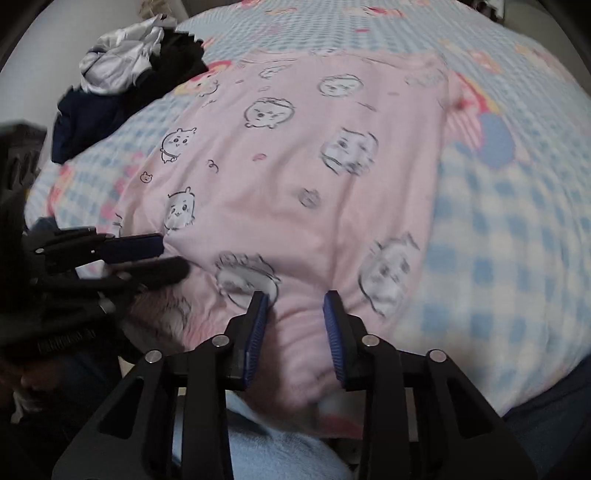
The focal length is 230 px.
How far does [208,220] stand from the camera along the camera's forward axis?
132 millimetres

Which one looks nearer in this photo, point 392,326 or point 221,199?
point 392,326

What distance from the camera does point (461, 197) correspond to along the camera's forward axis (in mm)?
108

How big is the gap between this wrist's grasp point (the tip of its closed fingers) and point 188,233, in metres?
0.08

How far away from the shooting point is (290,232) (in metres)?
0.12

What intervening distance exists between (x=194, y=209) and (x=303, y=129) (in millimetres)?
97

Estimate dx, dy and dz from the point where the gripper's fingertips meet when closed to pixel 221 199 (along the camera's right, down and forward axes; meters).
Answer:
(-0.047, -0.064, 0.008)

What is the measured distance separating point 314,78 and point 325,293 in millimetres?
212

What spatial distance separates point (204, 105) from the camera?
207mm

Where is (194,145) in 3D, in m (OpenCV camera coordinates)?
(-0.087, -0.085, 0.172)

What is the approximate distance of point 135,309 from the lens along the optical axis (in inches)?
4.85

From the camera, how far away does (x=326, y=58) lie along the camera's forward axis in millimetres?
215

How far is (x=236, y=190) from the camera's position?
138 millimetres

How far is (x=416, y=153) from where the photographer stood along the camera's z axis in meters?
0.13

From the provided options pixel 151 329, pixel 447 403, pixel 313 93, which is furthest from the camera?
pixel 313 93

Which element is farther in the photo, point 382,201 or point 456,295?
point 382,201

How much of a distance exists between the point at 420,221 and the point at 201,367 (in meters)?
0.12

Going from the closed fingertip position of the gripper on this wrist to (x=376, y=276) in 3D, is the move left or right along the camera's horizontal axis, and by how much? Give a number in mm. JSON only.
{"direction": "right", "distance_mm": 38}

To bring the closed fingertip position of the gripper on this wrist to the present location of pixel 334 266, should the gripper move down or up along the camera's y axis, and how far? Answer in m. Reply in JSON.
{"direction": "up", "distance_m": 0.025}

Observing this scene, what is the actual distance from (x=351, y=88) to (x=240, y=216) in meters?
0.16

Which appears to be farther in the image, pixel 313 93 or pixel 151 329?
pixel 313 93

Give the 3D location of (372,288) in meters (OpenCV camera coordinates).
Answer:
(0.037, 0.022, 0.101)

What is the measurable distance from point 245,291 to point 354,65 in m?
0.26

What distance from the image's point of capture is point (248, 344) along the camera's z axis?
0.08 m

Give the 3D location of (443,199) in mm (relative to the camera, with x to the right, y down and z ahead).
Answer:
(87, -25, 110)

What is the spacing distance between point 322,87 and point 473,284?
0.20 meters

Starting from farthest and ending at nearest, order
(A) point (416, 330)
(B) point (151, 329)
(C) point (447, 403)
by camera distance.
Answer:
1. (B) point (151, 329)
2. (A) point (416, 330)
3. (C) point (447, 403)
